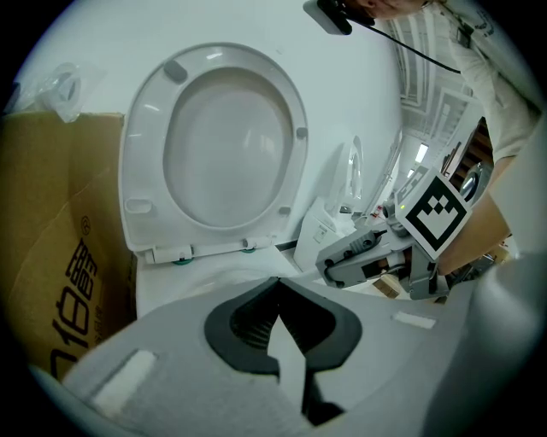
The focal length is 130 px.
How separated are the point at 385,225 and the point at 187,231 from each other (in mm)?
332

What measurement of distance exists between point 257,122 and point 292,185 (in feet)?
0.55

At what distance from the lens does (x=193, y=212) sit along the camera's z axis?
0.21 meters

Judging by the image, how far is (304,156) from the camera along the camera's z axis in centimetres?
30.7

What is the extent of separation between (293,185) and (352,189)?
77.5 centimetres

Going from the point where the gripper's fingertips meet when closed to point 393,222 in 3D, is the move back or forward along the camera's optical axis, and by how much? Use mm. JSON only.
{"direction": "forward", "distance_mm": 23}

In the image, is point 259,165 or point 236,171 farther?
point 259,165

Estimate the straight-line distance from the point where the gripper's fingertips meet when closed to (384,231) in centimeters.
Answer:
15.9

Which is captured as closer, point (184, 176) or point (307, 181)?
point (184, 176)

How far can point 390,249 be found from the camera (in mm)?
111

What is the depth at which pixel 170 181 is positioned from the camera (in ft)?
0.54

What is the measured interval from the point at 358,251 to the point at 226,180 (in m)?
0.25

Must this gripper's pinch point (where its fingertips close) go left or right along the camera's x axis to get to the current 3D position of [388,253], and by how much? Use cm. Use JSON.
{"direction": "right", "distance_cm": 11.7}

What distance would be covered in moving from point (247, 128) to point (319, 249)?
0.77 meters

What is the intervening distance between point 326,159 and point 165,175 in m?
0.86

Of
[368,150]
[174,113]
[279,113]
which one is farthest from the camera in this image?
[368,150]

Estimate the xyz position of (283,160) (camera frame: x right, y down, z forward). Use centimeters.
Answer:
(2.1, -13.1, 28.5)

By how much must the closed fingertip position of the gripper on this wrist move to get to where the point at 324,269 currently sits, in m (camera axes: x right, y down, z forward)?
(0.065, 0.025, 0.064)

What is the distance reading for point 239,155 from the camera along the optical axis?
0.23 m

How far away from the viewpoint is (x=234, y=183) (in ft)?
0.80

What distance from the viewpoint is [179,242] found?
208mm

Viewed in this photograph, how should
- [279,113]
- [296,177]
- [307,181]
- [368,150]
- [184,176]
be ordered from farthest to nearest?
[368,150]
[307,181]
[296,177]
[279,113]
[184,176]

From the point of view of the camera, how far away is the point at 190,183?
0.19 m

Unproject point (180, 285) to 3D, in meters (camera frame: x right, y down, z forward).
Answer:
(-0.178, 0.133, 0.196)

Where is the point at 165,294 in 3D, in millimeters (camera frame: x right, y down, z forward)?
(-190, 138, 164)

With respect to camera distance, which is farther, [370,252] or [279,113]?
[279,113]

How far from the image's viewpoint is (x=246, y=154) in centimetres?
23.2
